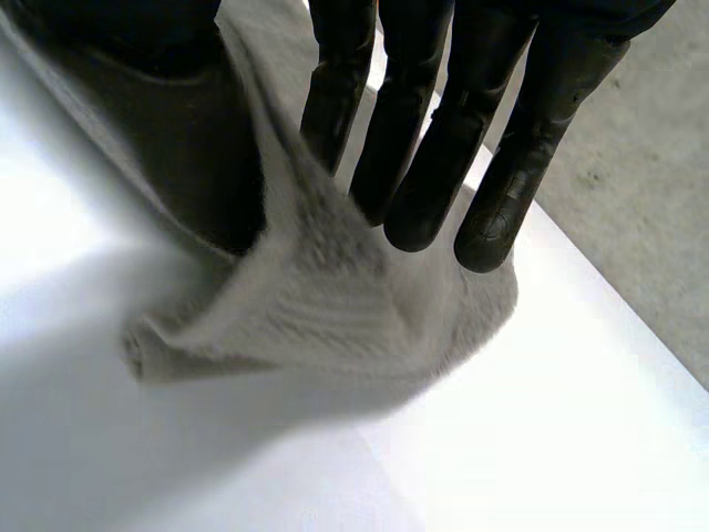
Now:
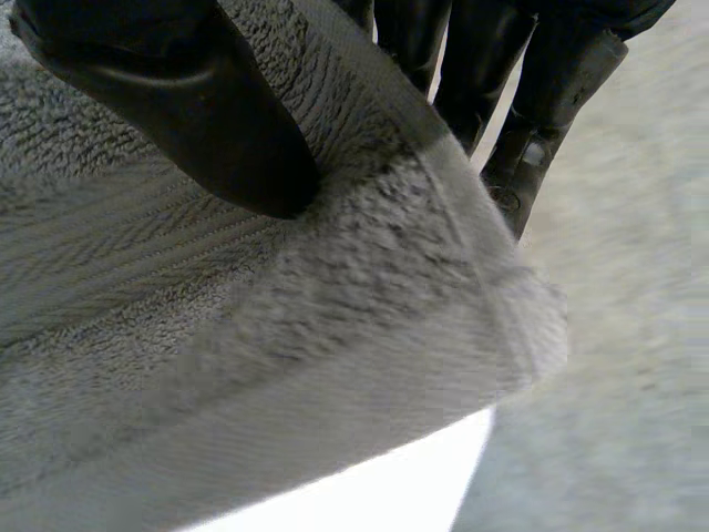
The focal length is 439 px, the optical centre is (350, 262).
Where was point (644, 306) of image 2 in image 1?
out of view
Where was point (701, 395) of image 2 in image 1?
out of view
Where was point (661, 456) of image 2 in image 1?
out of view
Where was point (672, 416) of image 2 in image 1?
out of view
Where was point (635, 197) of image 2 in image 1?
out of view
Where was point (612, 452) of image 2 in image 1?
out of view
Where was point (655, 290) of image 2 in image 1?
out of view
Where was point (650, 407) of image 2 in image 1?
out of view
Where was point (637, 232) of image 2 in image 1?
out of view
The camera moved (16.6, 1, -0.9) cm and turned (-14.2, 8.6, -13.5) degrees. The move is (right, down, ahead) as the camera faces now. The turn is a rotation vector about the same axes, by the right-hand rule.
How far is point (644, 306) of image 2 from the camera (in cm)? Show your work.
Same point in image 1: out of view, so can't triangulate
Depth by eye ≈ 52.9 cm
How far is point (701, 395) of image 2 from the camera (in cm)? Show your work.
Same point in image 1: out of view, so can't triangulate
Depth by eye ≈ 52.5 cm
